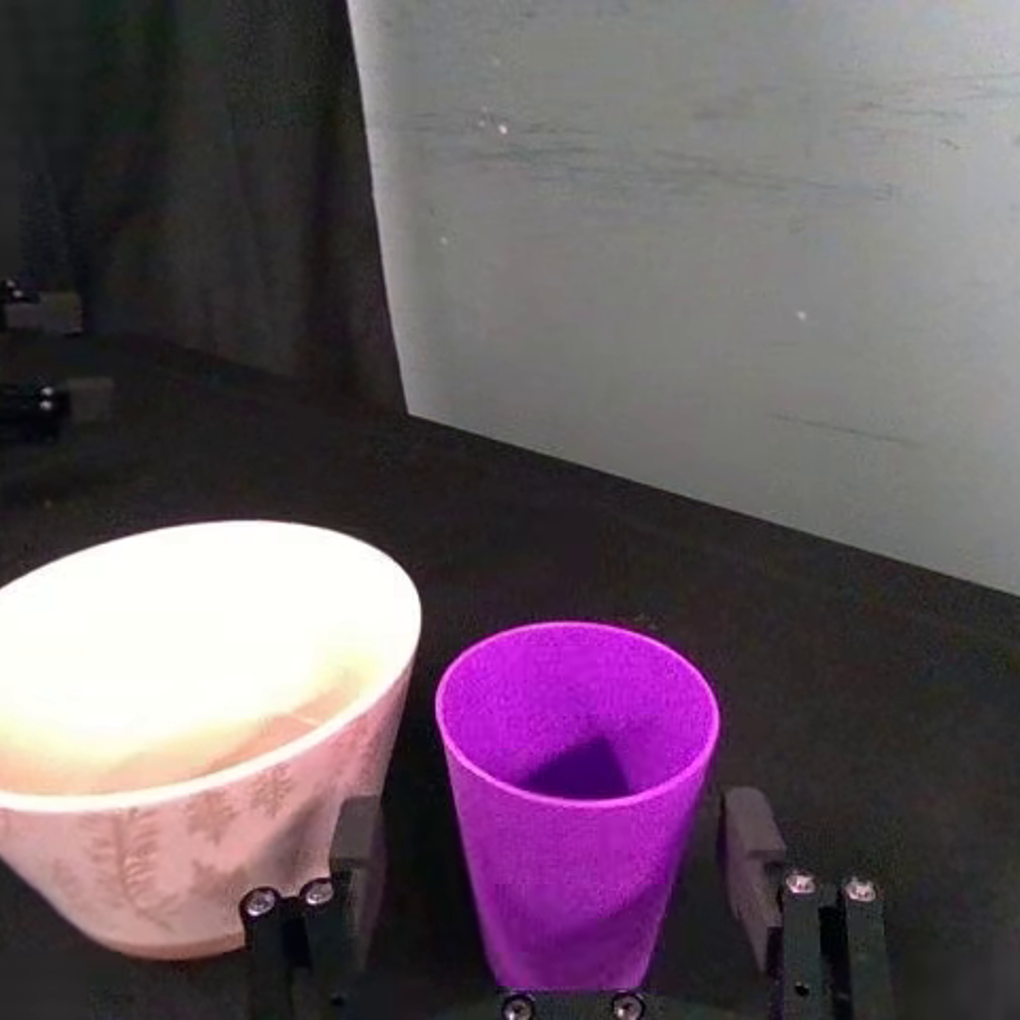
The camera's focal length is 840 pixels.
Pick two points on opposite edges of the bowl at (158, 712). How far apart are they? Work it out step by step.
Physical span ≈ 12.8 cm
Edge pixels: (17, 872), (352, 537)
Span in the image = √((352 − 17)² + (872 − 537)²) = 474 px
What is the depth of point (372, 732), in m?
0.205
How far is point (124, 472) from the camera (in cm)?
52.4
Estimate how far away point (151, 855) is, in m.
0.181
